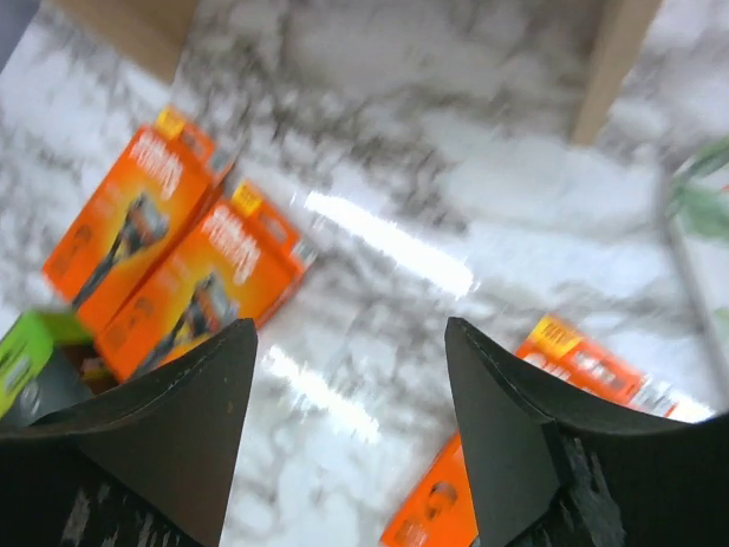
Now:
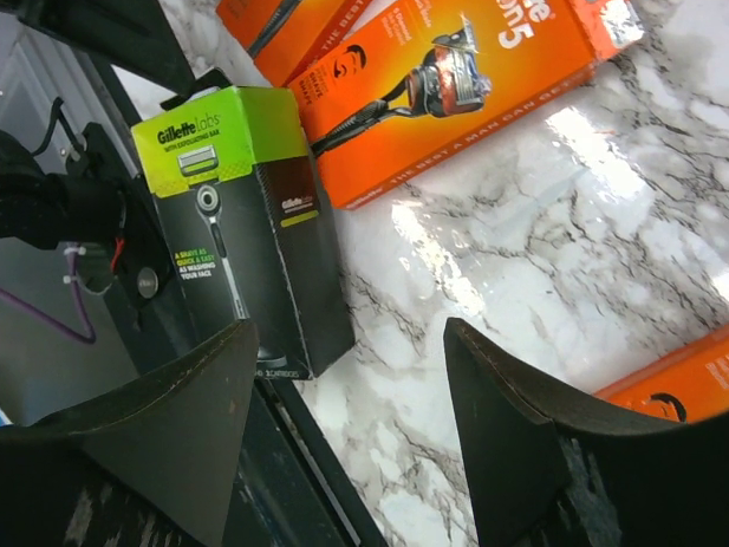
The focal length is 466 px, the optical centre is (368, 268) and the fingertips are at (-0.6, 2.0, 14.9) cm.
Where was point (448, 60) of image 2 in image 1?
[206, 298]
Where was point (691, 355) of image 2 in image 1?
[446, 449]
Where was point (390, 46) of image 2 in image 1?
[166, 296]
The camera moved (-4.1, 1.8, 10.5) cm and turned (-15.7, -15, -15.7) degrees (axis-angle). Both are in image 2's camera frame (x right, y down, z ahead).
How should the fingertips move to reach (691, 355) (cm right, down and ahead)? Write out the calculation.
Match in image 1: (446, 449)
Lens distortion: small
With the camera's turn undone = (446, 449) rotated by (15.7, 15, 15.7) degrees = (532, 352)
Parallax in x = 532 - 691 = -159 px
Pixels from centre = 532 - 368 = 164 px
Depth = (focal length * move right - pixels from centre * move ahead) / parallax = (466 * (-4.1) - 164 * 10.5) / (-159) = (-1910.6 - 1722) / (-159) = -3632.6 / (-159) = 22.8 cm
Right of the camera ~ 16.1 cm
Down from the camera ~ 4.3 cm
From the fingertips = (right, down, depth) - fingertips = (16.1, 4.3, 22.8) - (-0.6, 2.0, 14.9) = (16.7, 2.3, 7.9) cm
Between the fingers? no
